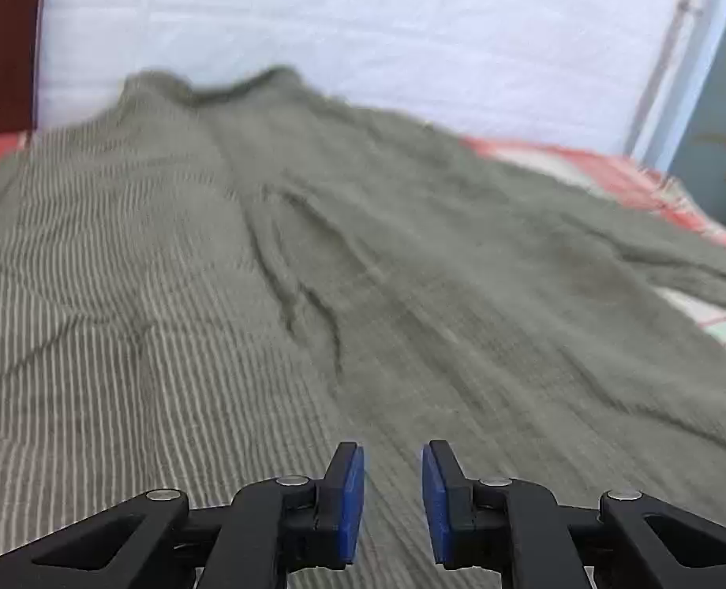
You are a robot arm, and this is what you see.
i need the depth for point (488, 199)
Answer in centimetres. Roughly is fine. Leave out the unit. 47
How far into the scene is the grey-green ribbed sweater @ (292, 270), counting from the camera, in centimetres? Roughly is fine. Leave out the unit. 34
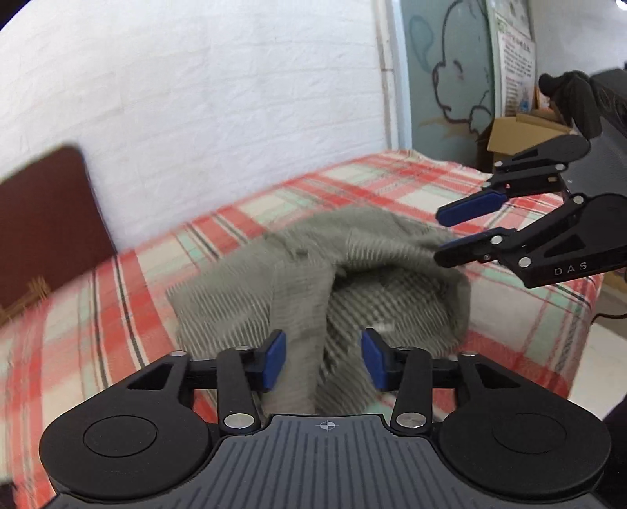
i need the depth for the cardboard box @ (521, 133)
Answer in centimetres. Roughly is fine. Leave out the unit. 82
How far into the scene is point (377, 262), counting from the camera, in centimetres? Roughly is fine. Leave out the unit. 23
